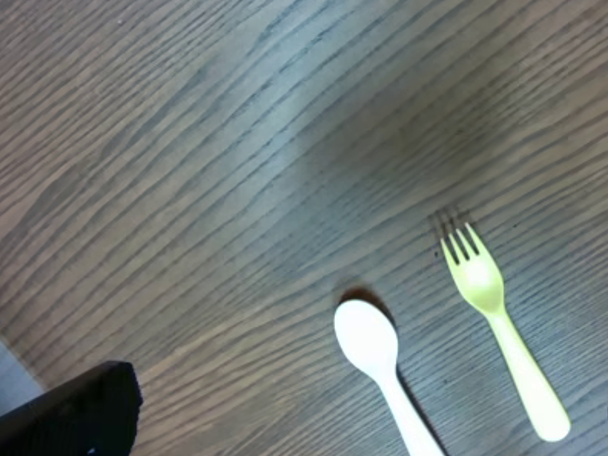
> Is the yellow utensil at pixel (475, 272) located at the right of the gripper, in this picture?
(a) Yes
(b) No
a
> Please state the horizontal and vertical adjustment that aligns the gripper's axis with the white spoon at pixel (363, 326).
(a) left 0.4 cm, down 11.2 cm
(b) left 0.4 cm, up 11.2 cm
a
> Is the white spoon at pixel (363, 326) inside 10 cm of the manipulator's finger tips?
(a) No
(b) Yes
a
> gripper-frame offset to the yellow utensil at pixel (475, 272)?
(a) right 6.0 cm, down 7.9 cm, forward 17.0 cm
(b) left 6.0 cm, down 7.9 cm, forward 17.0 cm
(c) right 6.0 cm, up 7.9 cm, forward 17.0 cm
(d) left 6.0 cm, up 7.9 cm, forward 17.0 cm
a
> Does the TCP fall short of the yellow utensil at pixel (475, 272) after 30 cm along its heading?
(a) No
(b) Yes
a
